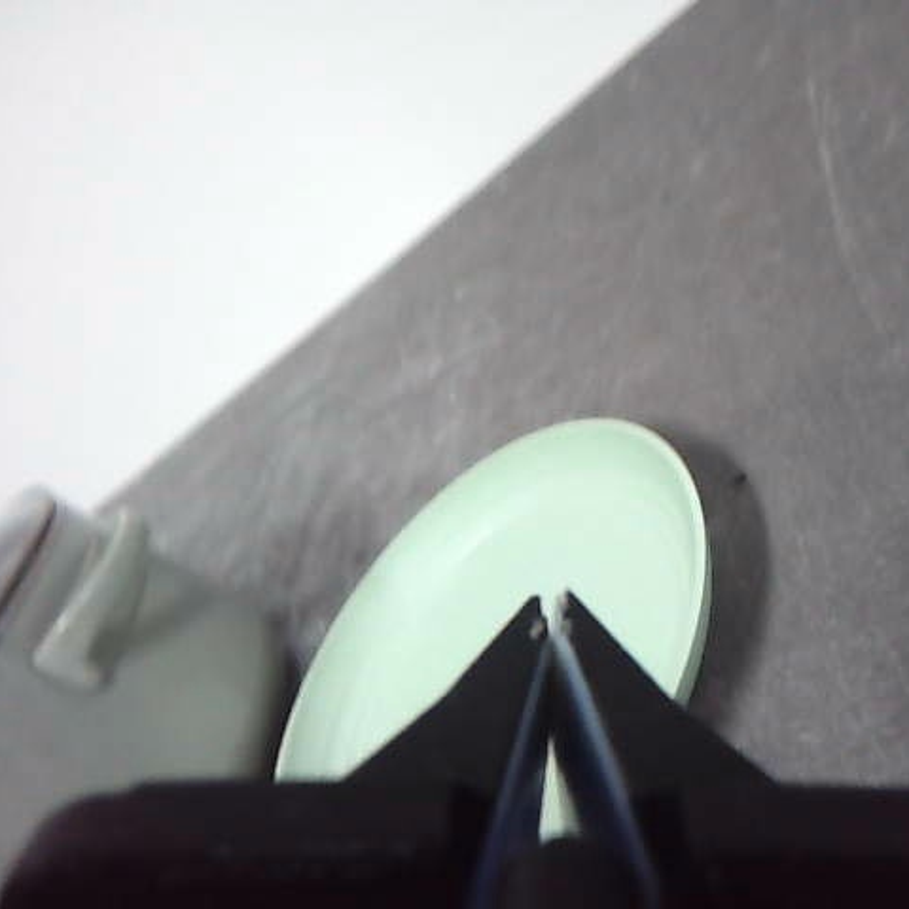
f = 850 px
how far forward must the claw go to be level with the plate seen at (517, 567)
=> 19.7 cm
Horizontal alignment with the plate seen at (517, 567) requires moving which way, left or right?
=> left
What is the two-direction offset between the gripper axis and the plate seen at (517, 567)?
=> left by 1.4 cm / down by 10.0 cm
